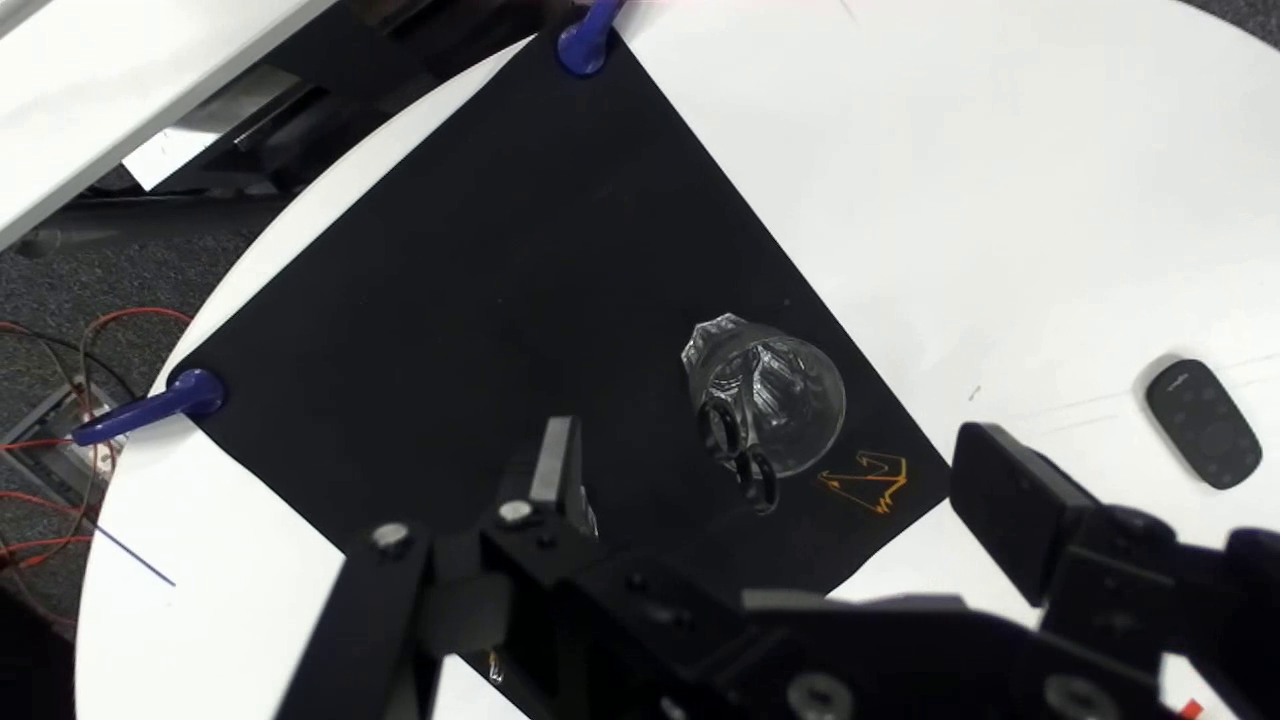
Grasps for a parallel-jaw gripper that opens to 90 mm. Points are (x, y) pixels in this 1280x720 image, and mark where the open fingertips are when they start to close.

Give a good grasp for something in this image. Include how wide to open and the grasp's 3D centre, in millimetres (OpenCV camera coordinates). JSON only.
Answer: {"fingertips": [[717, 467], [819, 336]], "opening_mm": 90, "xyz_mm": [74, 24, 371]}

